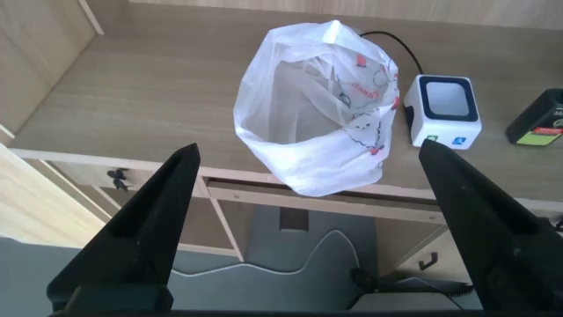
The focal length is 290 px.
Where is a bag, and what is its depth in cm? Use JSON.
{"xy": [318, 102], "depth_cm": 53.8}
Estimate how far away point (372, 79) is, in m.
0.54
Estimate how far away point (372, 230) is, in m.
1.14
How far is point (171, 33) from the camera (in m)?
0.67
